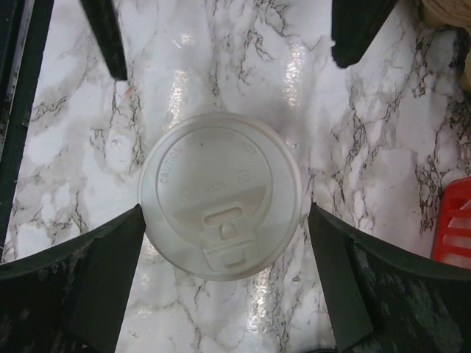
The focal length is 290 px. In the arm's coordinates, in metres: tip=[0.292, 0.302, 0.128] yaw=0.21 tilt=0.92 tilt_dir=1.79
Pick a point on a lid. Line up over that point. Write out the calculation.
Lid: at (219, 190)
Spot straight below the gripper: (225, 216)
Offset right in the image ≈ -0.002 m
Offset up in the image ≈ 0.014 m
Image right, in the arm's axes = (cos(yaw), sin(yaw)) = (cos(0.21), sin(0.21)) = (0.978, 0.208)
Image up, in the arm's axes = (-sin(yaw), cos(yaw)) = (-0.208, 0.978)
Move = offset right × image right + offset up × image up = -0.002 × (0.978, 0.208) + 0.014 × (-0.208, 0.978) = (-0.005, 0.013) m
Goal = tip + move = (0.292, 0.302) + (-0.005, 0.013) = (0.287, 0.315) m
Distance to move = √((-0.005)² + 0.013²) = 0.014 m
Lined up already (within 0.02 m)? 0.014 < 0.02, so yes
